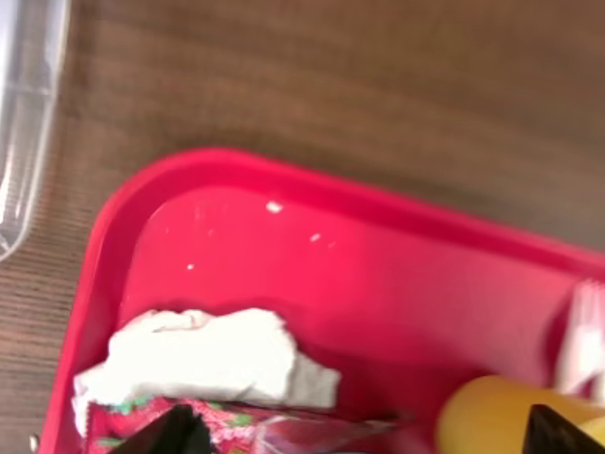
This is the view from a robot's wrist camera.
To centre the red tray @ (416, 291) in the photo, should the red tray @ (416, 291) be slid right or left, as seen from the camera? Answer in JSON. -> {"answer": "left"}
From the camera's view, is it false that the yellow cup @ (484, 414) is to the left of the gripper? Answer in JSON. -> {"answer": "yes"}
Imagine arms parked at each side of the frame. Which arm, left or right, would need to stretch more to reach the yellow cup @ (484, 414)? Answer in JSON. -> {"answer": "left"}
